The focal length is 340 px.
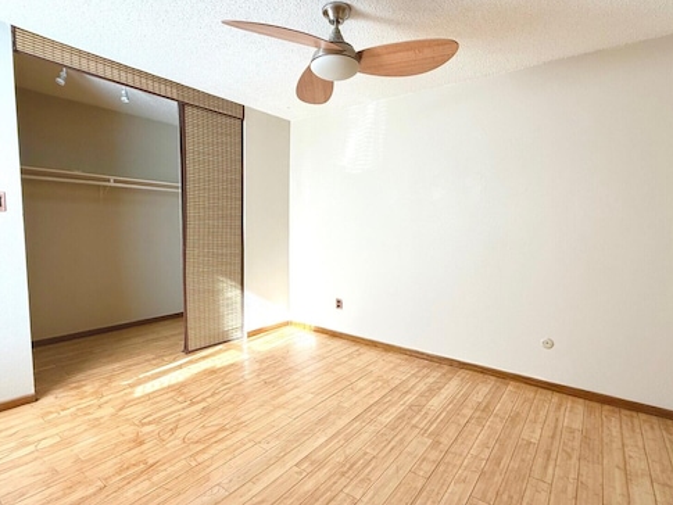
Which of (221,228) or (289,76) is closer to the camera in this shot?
(289,76)

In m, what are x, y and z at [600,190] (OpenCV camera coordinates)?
(1.82, -0.43, 2.41)

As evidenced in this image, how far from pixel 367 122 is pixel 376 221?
99cm

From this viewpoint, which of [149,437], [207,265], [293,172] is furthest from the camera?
[293,172]

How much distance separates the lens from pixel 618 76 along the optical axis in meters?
2.33

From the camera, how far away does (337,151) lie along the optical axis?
3706 mm

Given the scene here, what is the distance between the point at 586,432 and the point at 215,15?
335 centimetres

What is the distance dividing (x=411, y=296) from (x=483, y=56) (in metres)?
2.01

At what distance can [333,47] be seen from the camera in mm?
1735

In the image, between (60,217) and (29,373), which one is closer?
(29,373)

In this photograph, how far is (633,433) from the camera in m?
2.09

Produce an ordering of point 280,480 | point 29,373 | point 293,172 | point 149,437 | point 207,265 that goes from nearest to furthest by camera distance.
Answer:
point 280,480
point 149,437
point 29,373
point 207,265
point 293,172

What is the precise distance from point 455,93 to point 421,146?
495 mm

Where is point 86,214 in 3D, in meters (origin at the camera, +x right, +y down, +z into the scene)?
(-2.64, -0.40, 3.59)

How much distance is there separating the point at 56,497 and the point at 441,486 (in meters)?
1.78

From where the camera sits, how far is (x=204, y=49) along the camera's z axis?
2410 mm

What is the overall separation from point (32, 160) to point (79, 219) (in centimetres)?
65

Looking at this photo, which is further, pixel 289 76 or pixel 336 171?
pixel 336 171

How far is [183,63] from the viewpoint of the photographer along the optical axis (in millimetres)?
2627

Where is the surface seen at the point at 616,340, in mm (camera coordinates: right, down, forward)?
(1942, 612, 2385)

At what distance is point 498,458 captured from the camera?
1843mm

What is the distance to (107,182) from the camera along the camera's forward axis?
11.7 feet

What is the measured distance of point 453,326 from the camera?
3065mm
